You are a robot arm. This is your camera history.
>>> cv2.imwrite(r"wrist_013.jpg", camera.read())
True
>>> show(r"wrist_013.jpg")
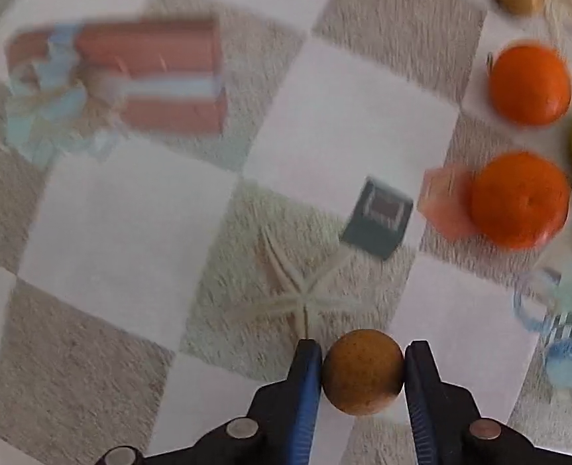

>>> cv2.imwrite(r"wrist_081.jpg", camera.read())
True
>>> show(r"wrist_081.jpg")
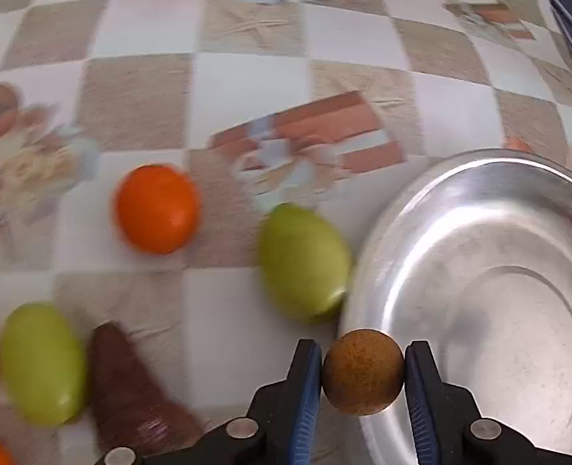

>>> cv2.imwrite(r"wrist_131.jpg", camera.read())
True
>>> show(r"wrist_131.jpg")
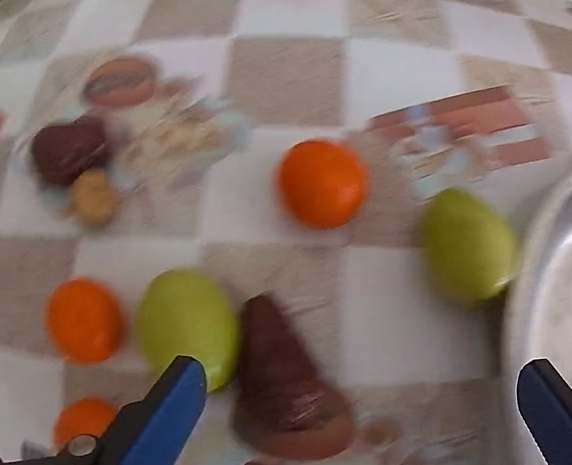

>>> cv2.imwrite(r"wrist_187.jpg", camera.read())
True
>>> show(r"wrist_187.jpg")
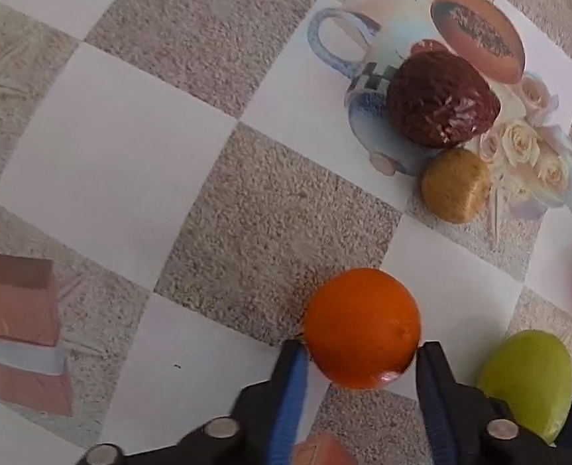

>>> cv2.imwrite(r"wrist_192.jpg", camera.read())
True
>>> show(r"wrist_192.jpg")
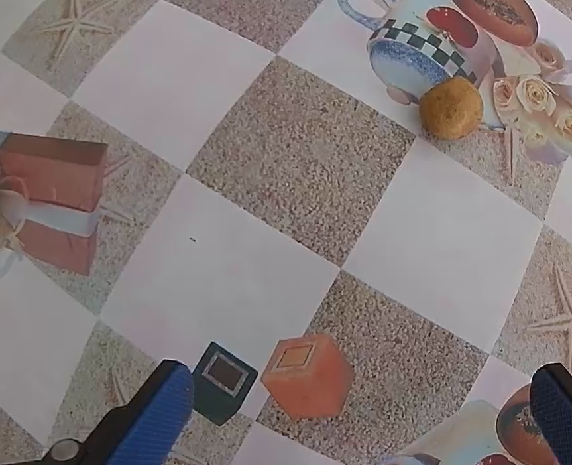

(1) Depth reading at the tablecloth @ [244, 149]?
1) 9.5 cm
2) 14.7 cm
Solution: 2) 14.7 cm
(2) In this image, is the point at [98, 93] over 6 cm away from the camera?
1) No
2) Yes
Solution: 2) Yes
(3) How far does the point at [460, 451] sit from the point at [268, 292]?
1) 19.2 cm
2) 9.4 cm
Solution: 2) 9.4 cm
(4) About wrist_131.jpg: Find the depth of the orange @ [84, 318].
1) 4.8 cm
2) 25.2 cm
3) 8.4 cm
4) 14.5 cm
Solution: 4) 14.5 cm
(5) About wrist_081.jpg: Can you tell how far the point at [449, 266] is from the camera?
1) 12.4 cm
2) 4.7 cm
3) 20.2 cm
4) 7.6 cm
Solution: 3) 20.2 cm
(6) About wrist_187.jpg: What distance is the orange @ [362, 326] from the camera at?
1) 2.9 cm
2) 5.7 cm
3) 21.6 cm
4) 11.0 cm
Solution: 4) 11.0 cm
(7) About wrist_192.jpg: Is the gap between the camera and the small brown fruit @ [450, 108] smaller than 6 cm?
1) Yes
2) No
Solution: 2) No
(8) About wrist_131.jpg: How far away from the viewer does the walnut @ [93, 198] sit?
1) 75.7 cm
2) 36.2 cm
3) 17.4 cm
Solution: 3) 17.4 cm
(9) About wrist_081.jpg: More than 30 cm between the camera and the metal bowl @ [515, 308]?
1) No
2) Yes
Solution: 1) No
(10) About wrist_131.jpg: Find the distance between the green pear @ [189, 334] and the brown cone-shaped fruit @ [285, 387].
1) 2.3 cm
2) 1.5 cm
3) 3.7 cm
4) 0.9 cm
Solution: 3) 3.7 cm
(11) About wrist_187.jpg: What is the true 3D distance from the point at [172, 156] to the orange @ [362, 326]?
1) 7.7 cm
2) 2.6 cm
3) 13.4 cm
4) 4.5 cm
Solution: 1) 7.7 cm
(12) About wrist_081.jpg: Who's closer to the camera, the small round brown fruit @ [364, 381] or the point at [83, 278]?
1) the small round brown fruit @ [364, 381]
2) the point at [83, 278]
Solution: 1) the small round brown fruit @ [364, 381]
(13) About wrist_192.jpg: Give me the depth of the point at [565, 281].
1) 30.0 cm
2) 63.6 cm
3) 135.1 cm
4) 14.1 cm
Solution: 4) 14.1 cm
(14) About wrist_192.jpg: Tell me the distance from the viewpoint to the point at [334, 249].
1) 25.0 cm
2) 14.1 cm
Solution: 2) 14.1 cm
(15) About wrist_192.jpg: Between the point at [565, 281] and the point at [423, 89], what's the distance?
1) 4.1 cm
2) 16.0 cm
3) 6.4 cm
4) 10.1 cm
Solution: 4) 10.1 cm
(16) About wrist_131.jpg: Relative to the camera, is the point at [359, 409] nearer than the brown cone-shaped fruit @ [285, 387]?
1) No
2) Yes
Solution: 1) No
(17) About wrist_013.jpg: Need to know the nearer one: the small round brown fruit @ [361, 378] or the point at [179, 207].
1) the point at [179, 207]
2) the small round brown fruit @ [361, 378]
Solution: 2) the small round brown fruit @ [361, 378]
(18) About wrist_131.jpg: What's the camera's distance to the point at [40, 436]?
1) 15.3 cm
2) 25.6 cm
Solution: 1) 15.3 cm
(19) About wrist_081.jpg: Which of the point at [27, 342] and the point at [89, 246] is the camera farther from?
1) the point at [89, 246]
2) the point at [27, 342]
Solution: 1) the point at [89, 246]
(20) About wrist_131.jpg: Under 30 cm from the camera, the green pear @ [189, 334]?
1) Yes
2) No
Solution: 1) Yes
